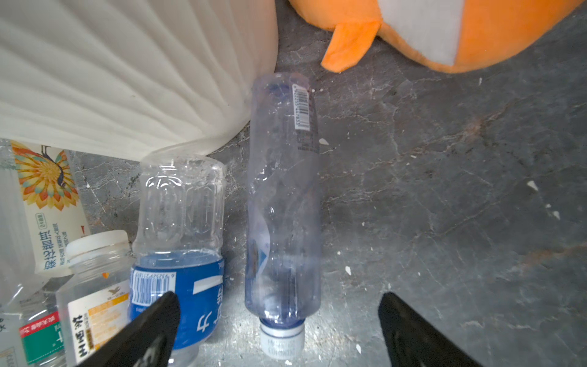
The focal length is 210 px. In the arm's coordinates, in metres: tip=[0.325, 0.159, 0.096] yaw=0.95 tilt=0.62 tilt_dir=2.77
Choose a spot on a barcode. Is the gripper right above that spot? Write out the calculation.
Barcode: pixel (151, 284)
Spot straight below the gripper: (289, 274)
Gap right in the picture ≈ -0.085 m
Gap up in the picture ≈ -0.004 m
Picture right, in the arm's axes = (cos(yaw), sin(yaw)) = (cos(0.95), sin(0.95)) = (0.582, 0.813)
Picture up, in the arm's axes = (-sin(yaw), cos(yaw)) = (-0.813, 0.582)
Move = gap right × picture right + gap up × picture up = -0.085 × (0.582, 0.813) + (-0.004) × (-0.813, 0.582) = (-0.046, -0.071) m
Goal = tip + move = (0.325, 0.159) + (-0.046, -0.071) = (0.279, 0.088) m
Length of the move = √((-0.046)² + (-0.071)²) = 0.085 m
Lined up (within 0.02 m)? 0.085 ≥ 0.02, so no
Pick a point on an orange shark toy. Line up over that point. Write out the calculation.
Orange shark toy: pixel (457, 36)
Spot straight below the gripper: (289, 274)
Gap right in the picture ≈ 0.101 m
Gap up in the picture ≈ 0.132 m
Picture right, in the arm's axes = (cos(yaw), sin(yaw)) = (cos(0.95), sin(0.95)) = (0.582, 0.813)
Picture up, in the arm's axes = (-sin(yaw), cos(yaw)) = (-0.813, 0.582)
Move = gap right × picture right + gap up × picture up = 0.101 × (0.582, 0.813) + 0.132 × (-0.813, 0.582) = (-0.049, 0.159) m
Goal = tip + move = (0.325, 0.159) + (-0.049, 0.159) = (0.276, 0.318) m
Length of the move = √((-0.049)² + 0.159²) = 0.166 m
Lined up already (within 0.02 m)? 0.166 ≥ 0.02, so no
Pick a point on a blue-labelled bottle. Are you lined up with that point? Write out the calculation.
Blue-labelled bottle: pixel (178, 242)
Spot straight below the gripper: (289, 274)
Gap right in the picture ≈ -0.073 m
Gap up in the picture ≈ 0.019 m
Picture right, in the arm's axes = (cos(yaw), sin(yaw)) = (cos(0.95), sin(0.95)) = (0.582, 0.813)
Picture up, in the arm's axes = (-sin(yaw), cos(yaw)) = (-0.813, 0.582)
Move = gap right × picture right + gap up × picture up = -0.073 × (0.582, 0.813) + 0.019 × (-0.813, 0.582) = (-0.058, -0.048) m
Goal = tip + move = (0.325, 0.159) + (-0.058, -0.048) = (0.267, 0.111) m
Length of the move = √((-0.058)² + (-0.048)²) = 0.075 m
Lined up (within 0.02 m)? 0.075 ≥ 0.02, so no
